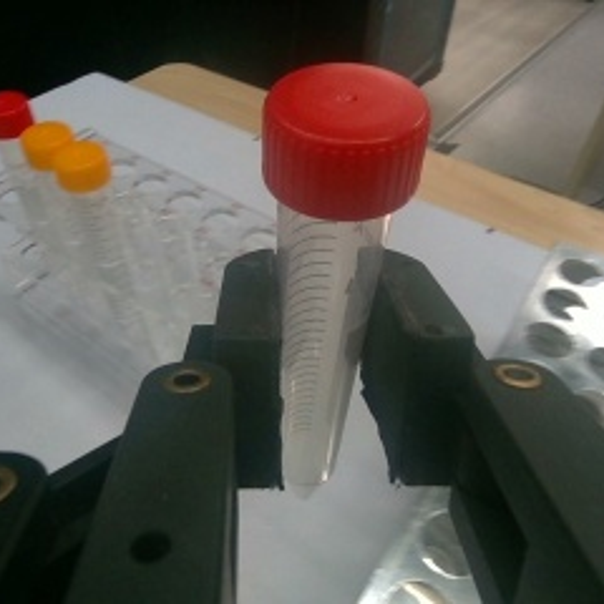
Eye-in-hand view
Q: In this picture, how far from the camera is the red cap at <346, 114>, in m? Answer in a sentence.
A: From the viewpoint of this photo, the red cap at <346, 114> is 0.061 meters away.
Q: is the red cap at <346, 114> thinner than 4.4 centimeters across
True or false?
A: true
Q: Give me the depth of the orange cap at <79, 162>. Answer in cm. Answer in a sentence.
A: The distance from the camera to the orange cap at <79, 162> is 20.5 centimeters.
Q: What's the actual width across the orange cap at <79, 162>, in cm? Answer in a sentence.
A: A grasp on the orange cap at <79, 162> requires a jaw opening of about 2.0 centimeters.
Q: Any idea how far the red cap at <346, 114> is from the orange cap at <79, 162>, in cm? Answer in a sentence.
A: The real-world distance between the red cap at <346, 114> and the orange cap at <79, 162> is approximately 16.9 centimeters.
